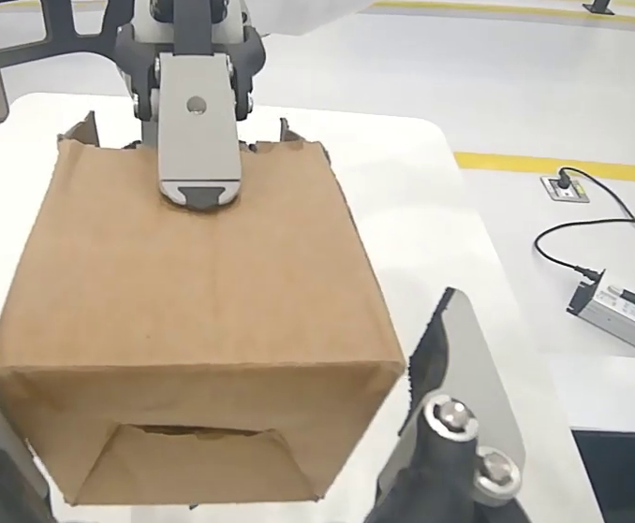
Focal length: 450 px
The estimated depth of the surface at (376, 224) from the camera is 0.489 m.
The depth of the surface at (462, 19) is 2.665 m.
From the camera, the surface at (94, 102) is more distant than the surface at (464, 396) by 0.482 m.
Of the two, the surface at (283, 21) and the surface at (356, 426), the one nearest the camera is the surface at (356, 426).
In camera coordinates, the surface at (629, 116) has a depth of 2.033 m.
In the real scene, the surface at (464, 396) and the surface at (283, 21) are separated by 0.218 m, point to point.
